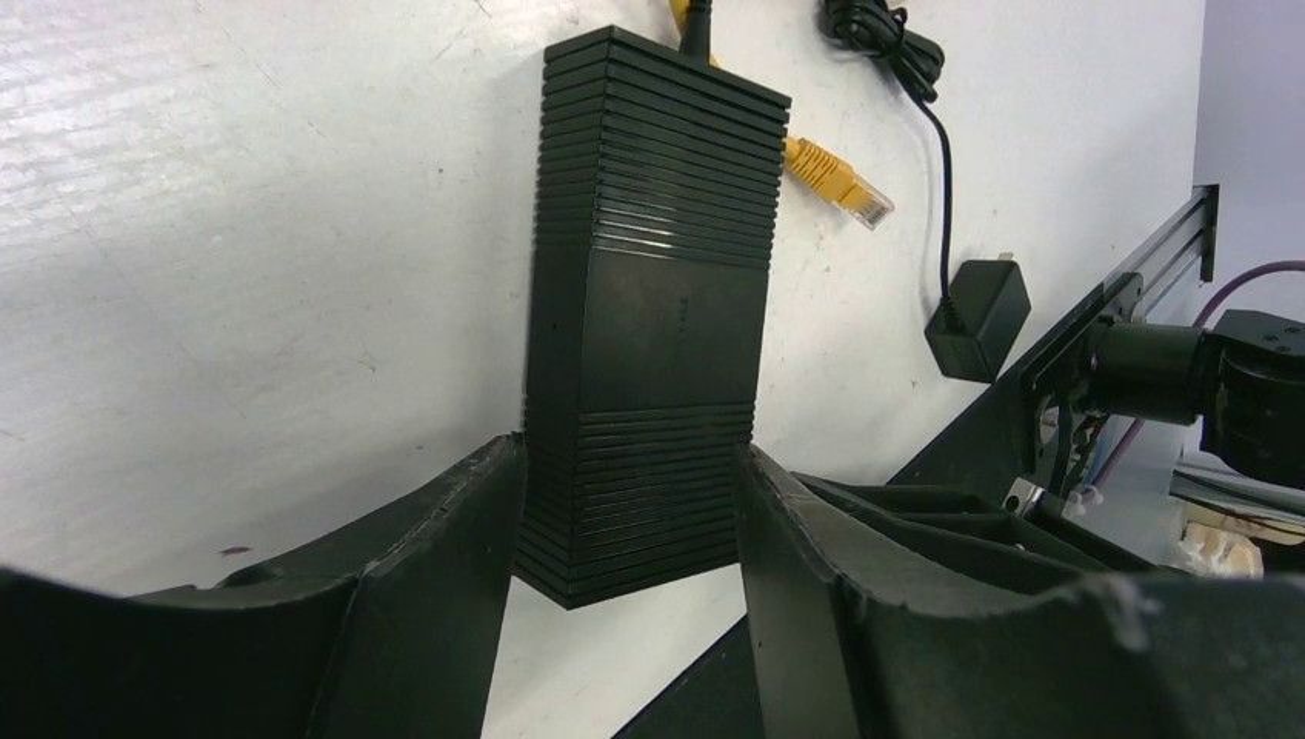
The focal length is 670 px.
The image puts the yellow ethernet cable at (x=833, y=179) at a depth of 23.0 cm.
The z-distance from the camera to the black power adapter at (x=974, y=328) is 29.7 cm.
